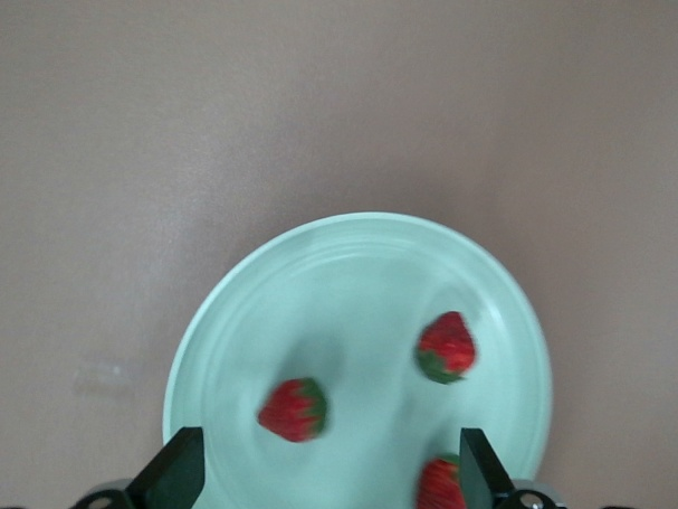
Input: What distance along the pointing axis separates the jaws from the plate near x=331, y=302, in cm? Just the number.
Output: 7.1
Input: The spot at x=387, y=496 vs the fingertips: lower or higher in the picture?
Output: lower
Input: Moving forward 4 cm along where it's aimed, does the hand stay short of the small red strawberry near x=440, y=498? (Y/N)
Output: Y
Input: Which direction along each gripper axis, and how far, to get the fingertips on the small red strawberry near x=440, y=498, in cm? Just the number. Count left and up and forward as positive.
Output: [-5.3, -6.4, 6.1]
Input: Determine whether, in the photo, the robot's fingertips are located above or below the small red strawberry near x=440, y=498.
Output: above
